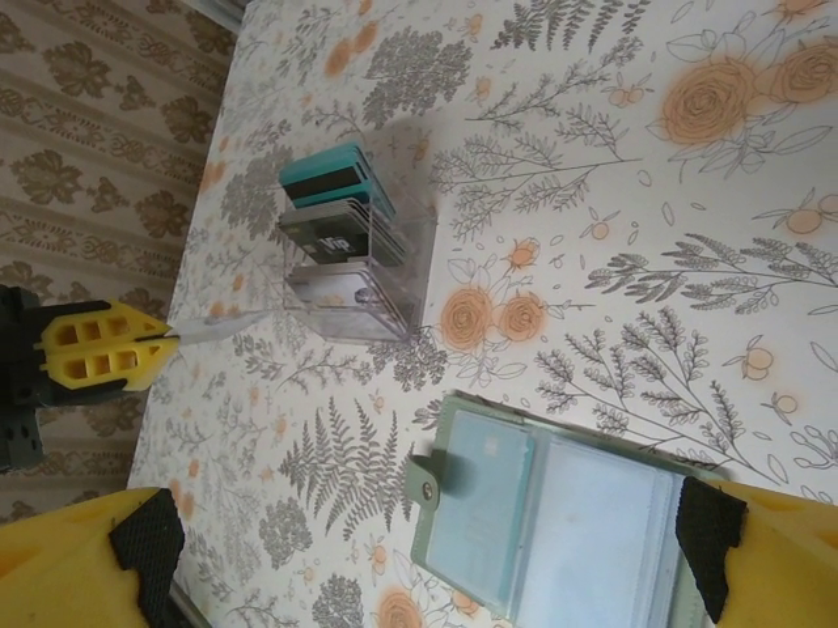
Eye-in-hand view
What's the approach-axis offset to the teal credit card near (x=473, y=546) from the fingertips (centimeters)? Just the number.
13.1
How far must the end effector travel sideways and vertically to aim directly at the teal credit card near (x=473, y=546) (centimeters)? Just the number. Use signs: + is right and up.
2.8, -16.4
